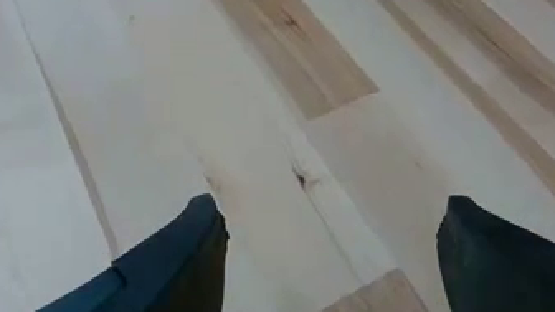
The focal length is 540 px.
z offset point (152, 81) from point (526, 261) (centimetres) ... 16.8
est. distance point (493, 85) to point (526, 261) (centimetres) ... 19.0
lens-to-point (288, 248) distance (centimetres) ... 20.0
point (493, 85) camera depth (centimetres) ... 24.8
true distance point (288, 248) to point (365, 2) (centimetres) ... 14.7
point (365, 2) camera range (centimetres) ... 27.9
